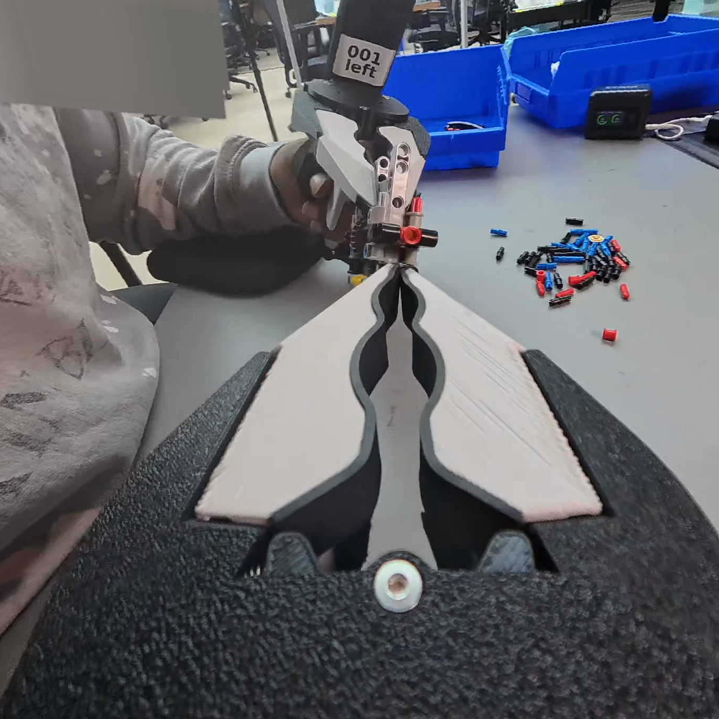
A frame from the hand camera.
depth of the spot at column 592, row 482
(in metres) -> 0.067 m.
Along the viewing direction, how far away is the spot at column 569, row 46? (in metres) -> 0.647 m.
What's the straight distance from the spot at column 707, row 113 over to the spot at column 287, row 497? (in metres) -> 0.781 m.
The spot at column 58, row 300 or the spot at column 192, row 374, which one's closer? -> The spot at column 58, row 300.
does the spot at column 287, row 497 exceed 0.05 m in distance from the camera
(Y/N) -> Y.
